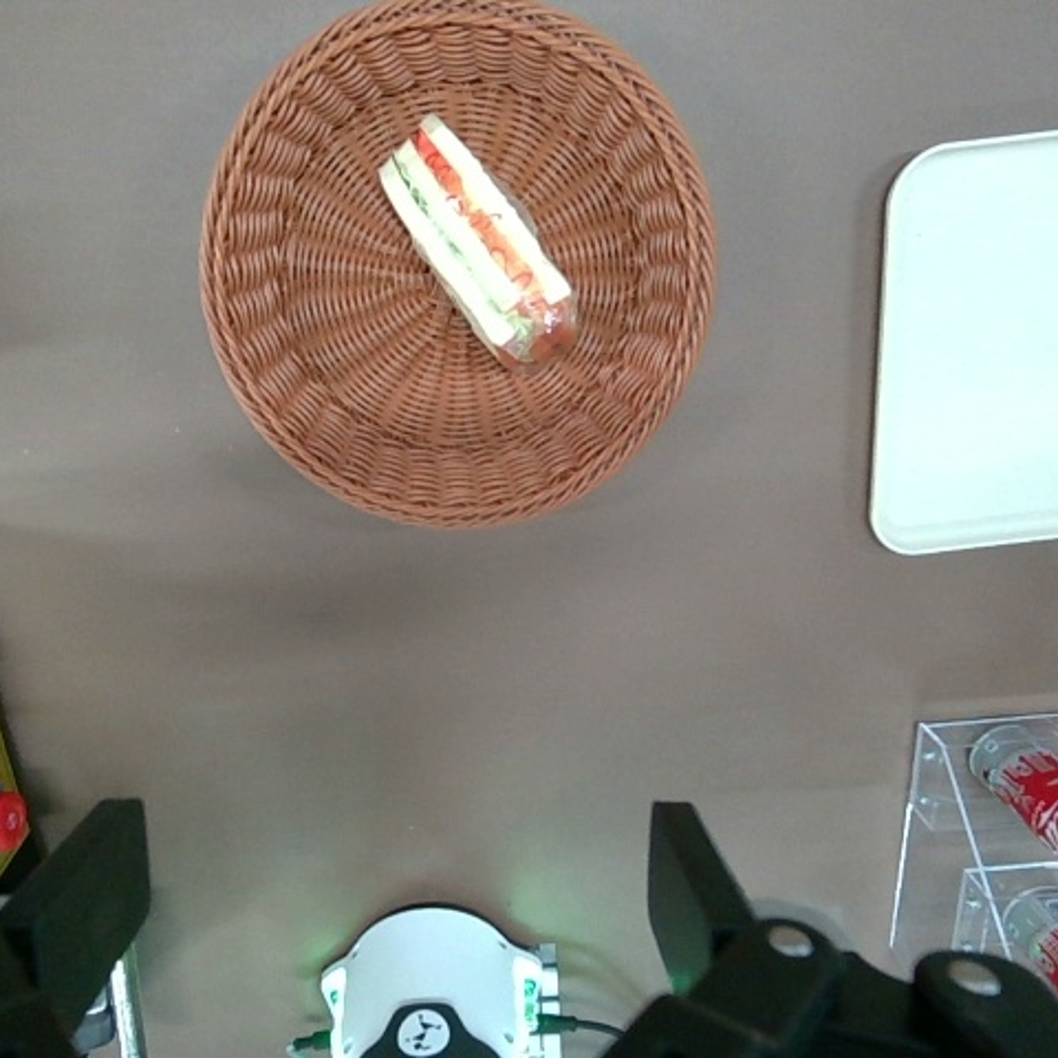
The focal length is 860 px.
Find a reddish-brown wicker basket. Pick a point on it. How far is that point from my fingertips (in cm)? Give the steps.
Where the fingertips would meet: pixel (405, 814), depth: about 16.3 cm
Reddish-brown wicker basket: pixel (353, 362), depth: about 54.2 cm
Forward = object depth - fingertip depth = 54.2 - 16.3 = 37.9 cm
Right of the fingertips: about -6.1 cm
Down from the fingertips: about -16.5 cm
Straight-line distance = sqrt(forward^2 + right^2 + down^2) = sqrt(37.9^2 + (-6.1)^2 + (-16.5)^2) = 41.8 cm
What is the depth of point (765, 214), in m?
0.526
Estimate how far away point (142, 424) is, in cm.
56.6
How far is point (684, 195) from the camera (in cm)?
46.6
